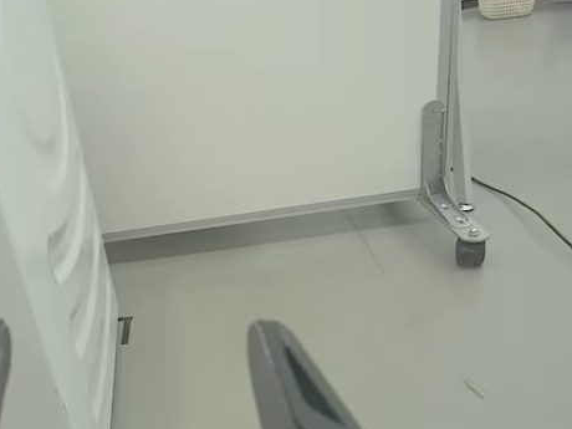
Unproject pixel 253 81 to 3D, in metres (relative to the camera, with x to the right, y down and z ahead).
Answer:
(-0.051, -0.192, 0.931)

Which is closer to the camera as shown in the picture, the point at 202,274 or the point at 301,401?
the point at 301,401

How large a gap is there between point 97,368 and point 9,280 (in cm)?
25.3

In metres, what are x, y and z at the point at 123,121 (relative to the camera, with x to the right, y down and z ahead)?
(-0.239, -0.143, 0.913)

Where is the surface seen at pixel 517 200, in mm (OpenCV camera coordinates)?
(336, -17, 1072)

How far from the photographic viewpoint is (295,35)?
0.92 meters

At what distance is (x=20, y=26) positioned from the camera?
19.83 inches

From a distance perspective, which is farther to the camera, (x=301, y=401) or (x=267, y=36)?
(x=267, y=36)

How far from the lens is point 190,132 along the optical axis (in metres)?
0.94

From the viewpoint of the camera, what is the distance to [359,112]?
98.1cm

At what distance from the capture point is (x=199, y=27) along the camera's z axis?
0.89m

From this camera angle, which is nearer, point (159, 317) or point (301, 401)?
point (301, 401)

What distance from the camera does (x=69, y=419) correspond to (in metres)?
0.46

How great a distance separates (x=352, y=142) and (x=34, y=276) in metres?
0.65

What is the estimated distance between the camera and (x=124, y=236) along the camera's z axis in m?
0.98

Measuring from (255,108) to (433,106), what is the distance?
0.25 meters

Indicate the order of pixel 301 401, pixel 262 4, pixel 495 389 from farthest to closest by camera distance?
pixel 262 4
pixel 495 389
pixel 301 401

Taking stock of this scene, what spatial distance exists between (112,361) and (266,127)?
42.9 cm

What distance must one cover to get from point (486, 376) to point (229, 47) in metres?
0.53

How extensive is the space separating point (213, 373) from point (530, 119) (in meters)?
0.93

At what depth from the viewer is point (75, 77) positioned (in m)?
0.87

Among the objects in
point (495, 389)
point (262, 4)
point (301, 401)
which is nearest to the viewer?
point (301, 401)

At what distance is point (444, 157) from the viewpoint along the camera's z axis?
102.4 cm
